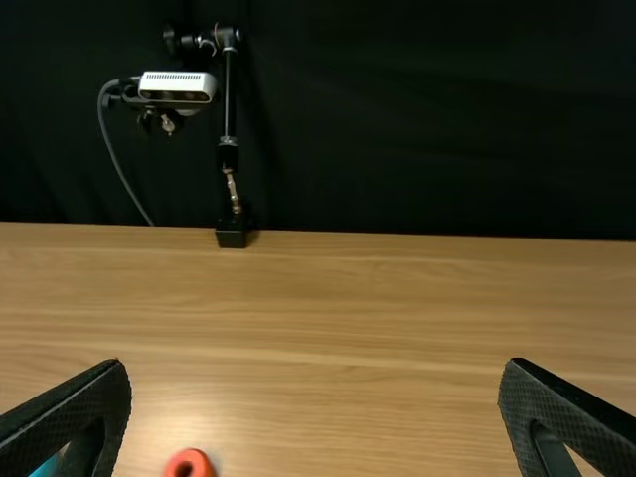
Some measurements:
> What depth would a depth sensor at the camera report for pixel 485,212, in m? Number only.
0.652
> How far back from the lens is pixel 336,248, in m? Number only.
0.594
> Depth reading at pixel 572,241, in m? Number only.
0.572
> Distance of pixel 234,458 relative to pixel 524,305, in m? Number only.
0.387
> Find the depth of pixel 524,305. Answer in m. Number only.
0.488
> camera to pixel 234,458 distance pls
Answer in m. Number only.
0.371
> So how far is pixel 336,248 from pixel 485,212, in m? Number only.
0.270
